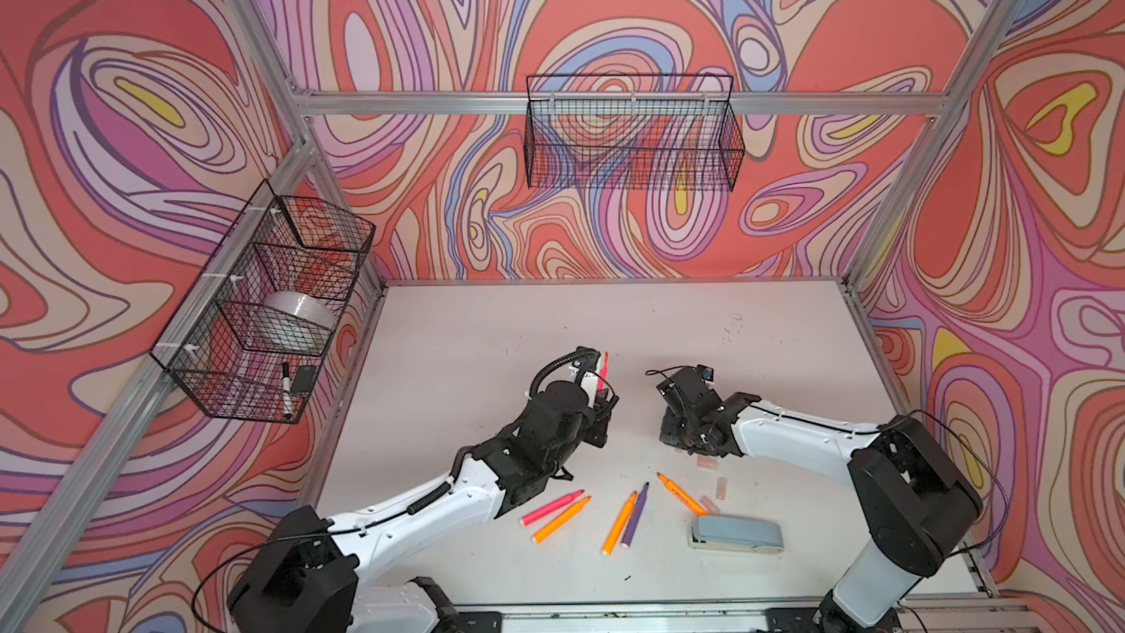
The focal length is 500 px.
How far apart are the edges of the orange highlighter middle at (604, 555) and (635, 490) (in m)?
0.12
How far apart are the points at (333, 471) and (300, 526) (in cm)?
54.2
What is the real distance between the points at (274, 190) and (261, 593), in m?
0.65
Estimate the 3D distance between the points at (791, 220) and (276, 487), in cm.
118.8
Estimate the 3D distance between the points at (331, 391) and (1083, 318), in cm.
130.1
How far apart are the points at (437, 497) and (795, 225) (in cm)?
101.5
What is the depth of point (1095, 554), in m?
0.67
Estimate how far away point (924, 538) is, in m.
0.46
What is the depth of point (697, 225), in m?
1.18
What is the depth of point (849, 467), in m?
0.48
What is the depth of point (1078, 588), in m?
0.69
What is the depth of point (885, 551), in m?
0.51
